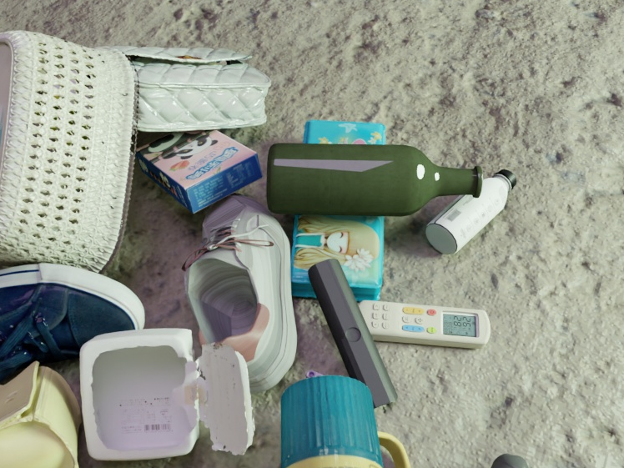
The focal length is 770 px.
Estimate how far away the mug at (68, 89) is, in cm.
92.6
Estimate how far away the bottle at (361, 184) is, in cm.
75.9
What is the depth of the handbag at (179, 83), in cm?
87.8
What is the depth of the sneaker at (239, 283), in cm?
72.8
